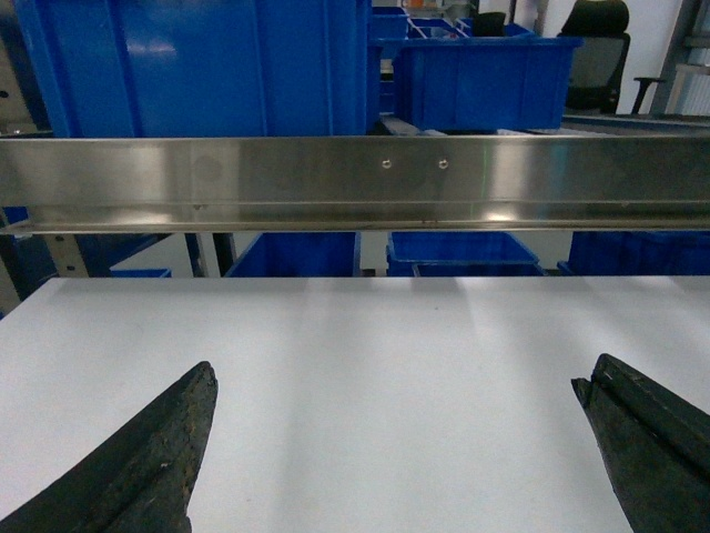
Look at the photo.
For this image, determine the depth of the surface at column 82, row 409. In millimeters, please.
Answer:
About 380 millimeters
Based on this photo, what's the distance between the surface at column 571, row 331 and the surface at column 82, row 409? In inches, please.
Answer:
About 18.5 inches
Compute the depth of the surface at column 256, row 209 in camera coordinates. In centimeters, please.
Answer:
About 47.1 centimeters
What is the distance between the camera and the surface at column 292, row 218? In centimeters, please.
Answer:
About 47.8 centimeters
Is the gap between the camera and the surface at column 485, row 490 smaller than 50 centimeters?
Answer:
Yes
